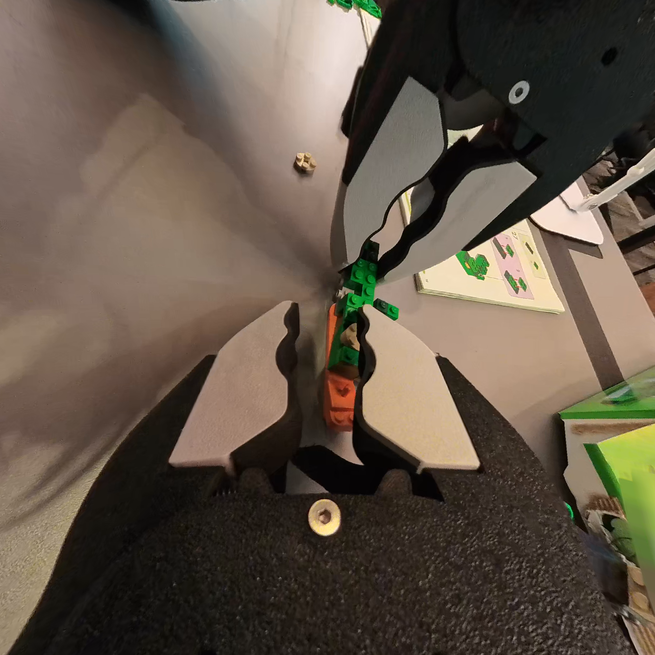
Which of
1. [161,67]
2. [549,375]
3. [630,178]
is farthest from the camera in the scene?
[630,178]

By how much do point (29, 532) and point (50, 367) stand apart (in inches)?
2.23

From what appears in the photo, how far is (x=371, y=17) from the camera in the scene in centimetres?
33.8

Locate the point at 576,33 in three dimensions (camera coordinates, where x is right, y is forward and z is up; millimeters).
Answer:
(72, 79, 84)

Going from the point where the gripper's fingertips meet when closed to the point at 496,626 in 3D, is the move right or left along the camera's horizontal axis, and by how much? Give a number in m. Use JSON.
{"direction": "right", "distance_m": 0.024}

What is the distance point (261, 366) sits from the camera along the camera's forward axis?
8.8 cm

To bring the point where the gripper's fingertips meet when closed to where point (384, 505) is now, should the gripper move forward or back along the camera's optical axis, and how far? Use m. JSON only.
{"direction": "back", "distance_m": 0.092}

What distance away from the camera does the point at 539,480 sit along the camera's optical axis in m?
0.06

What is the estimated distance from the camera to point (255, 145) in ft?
0.64

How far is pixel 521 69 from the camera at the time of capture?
8.5 cm

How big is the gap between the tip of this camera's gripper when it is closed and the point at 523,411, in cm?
17.5

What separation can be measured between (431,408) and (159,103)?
23.4cm

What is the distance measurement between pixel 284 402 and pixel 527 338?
0.812ft

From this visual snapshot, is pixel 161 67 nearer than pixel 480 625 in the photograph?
No

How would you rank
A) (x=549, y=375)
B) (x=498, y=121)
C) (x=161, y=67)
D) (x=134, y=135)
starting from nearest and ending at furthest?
(x=498, y=121) < (x=134, y=135) < (x=161, y=67) < (x=549, y=375)

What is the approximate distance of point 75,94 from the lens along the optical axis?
15.4cm

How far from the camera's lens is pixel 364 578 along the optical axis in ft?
0.14

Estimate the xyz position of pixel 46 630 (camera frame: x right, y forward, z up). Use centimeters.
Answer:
(-4.1, 4.0, -4.4)

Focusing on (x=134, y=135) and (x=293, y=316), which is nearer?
(x=293, y=316)

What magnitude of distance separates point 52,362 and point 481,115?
0.20 m

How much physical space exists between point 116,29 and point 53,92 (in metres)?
0.08

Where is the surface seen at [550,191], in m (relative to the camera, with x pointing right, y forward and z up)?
(0.093, 0.115, 0.057)

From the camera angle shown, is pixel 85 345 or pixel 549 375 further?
pixel 549 375

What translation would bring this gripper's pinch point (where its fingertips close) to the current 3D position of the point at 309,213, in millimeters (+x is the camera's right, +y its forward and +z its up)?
(-12, 48, 70)

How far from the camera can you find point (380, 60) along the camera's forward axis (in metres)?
0.09

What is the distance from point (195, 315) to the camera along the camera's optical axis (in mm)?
138

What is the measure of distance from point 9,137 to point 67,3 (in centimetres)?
11.9
